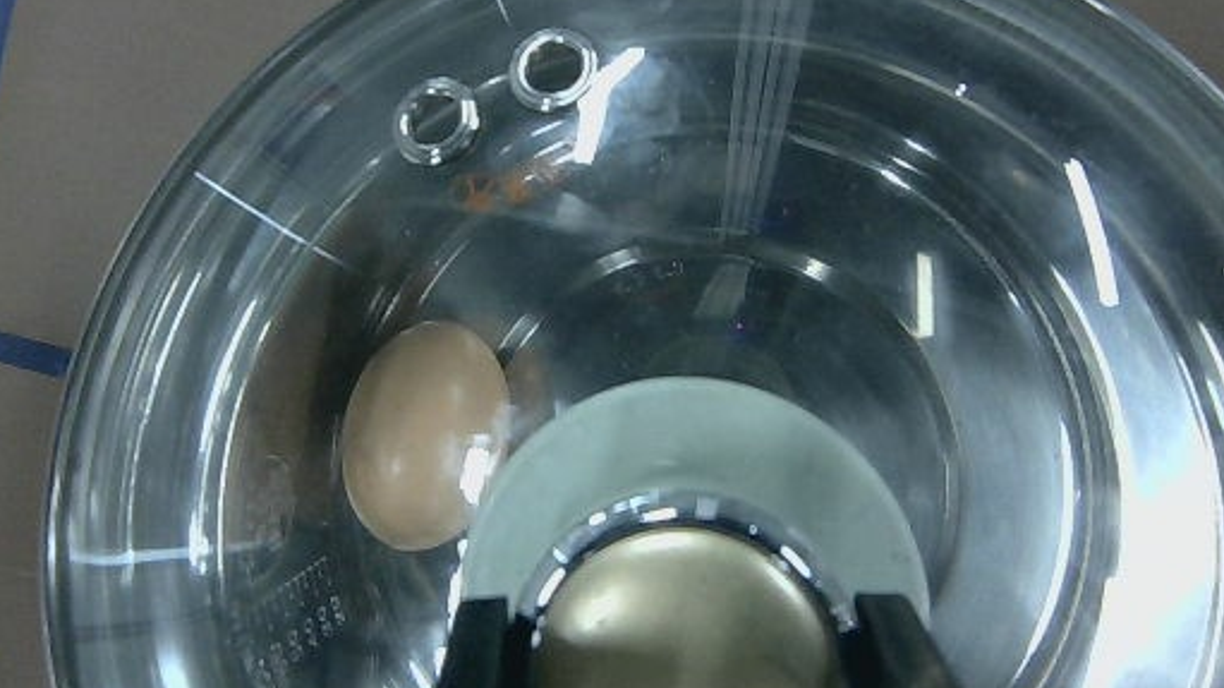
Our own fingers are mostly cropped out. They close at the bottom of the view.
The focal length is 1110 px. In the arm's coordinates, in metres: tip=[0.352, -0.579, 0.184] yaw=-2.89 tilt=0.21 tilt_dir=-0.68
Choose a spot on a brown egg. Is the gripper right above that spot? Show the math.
Brown egg: pixel (425, 430)
Spot straight below the gripper: (681, 665)
Gap right in the image ≈ -0.066 m
Gap up in the image ≈ 0.026 m
Image right, in the arm's axes = (cos(yaw), sin(yaw)) = (cos(-2.89), sin(-2.89)) = (-0.969, -0.249)
Image up, in the arm's axes = (-sin(yaw), cos(yaw)) = (0.249, -0.969)
Move = gap right × image right + gap up × image up = -0.066 × (-0.969, -0.249) + 0.026 × (0.249, -0.969) = (0.070, -0.009) m
New position = tip + move = (0.352, -0.579) + (0.070, -0.009) = (0.422, -0.588) m
Length of the move = √(0.070² + (-0.009)²) = 0.071 m
Lined up (within 0.02 m)? 0.071 ≥ 0.02, so no
